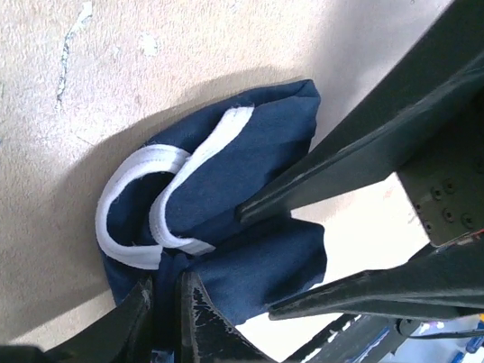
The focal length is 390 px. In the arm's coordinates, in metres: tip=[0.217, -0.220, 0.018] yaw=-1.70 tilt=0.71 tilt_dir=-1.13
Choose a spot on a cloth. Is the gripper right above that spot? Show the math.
Cloth: at (170, 232)
Where the gripper would land: (153, 263)
Error right in the picture: about 0.003 m
Error up in the picture: about 0.018 m
Picture right, in the arm's axes = (cos(yaw), sin(yaw)) = (cos(-1.70), sin(-1.70)) = (-0.129, -0.992)
Picture up, in the arm's axes = (-sin(yaw), cos(yaw)) = (0.992, -0.129)
Move = error right * picture right + error up * picture up = 0.003 * (-0.129, -0.992) + 0.018 * (0.992, -0.129) = (0.017, -0.005) m
Target = tip + move = (0.217, -0.220) + (0.017, -0.005) = (0.234, -0.225) m
Length of the move = sqrt(0.017^2 + (-0.005)^2) = 0.018 m
Lined up (within 0.02 m)? 0.018 < 0.02, so yes
